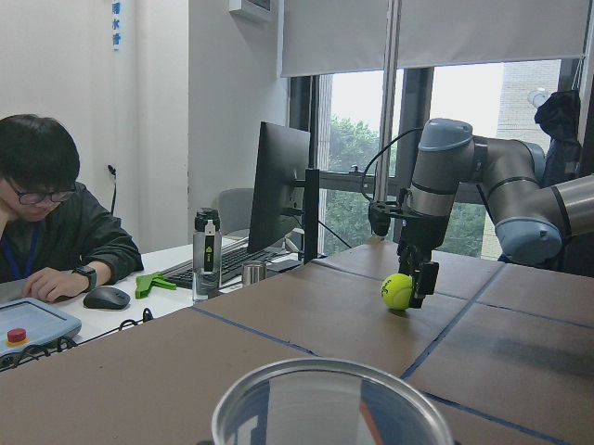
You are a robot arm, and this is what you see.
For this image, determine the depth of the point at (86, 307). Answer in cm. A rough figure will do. 102 cm
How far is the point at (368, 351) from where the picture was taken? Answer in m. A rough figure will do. 0.64 m
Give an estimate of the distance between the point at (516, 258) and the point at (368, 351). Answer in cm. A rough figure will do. 25 cm
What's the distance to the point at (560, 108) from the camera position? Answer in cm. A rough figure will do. 203 cm
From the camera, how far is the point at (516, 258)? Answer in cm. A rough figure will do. 61 cm
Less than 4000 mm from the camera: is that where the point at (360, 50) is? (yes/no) yes
